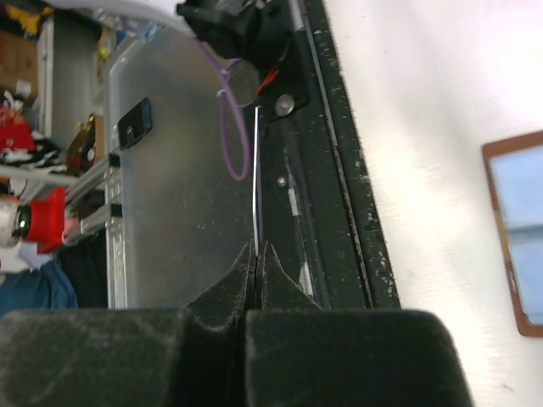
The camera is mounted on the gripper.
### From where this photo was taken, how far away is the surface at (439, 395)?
1 in

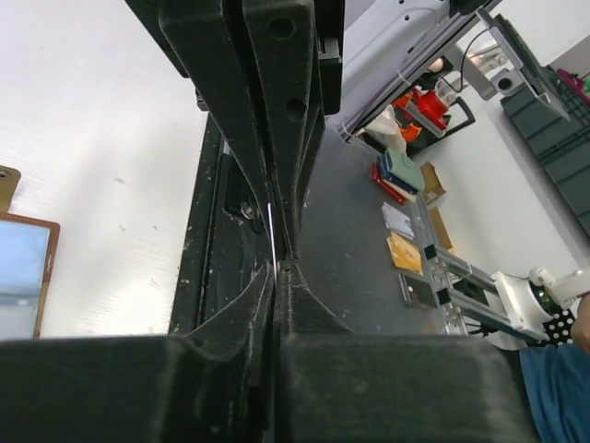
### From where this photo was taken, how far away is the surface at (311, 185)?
26 in

